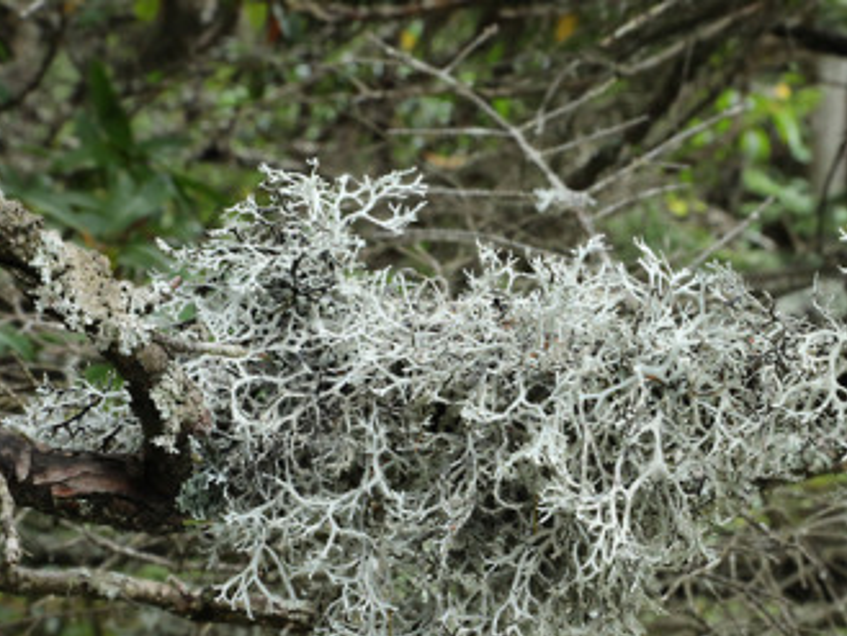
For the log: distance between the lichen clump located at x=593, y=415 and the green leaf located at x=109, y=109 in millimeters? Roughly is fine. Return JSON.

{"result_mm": 344}

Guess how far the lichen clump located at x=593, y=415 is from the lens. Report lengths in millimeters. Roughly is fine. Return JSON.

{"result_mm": 393}

